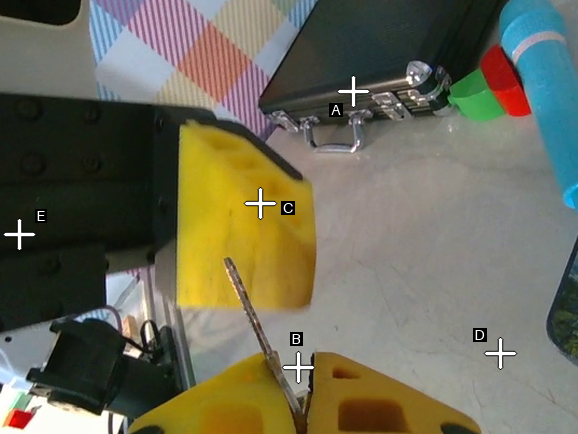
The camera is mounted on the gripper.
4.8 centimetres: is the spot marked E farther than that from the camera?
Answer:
Yes.
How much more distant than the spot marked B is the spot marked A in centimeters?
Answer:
34.6 centimetres.
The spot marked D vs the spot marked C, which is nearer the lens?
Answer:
The spot marked C.
